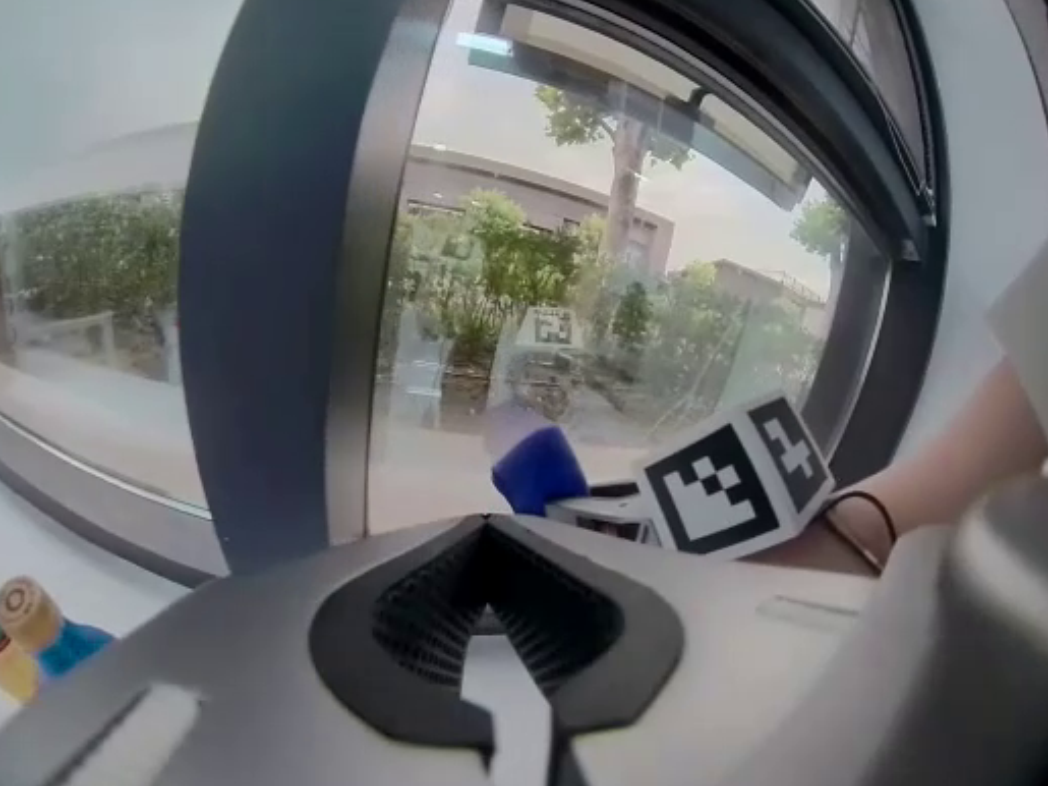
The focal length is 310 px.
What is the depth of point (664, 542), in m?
0.13
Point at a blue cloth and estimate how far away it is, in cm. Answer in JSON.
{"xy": [538, 473], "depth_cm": 25.2}
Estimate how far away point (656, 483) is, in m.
0.14
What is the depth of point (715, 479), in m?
0.12
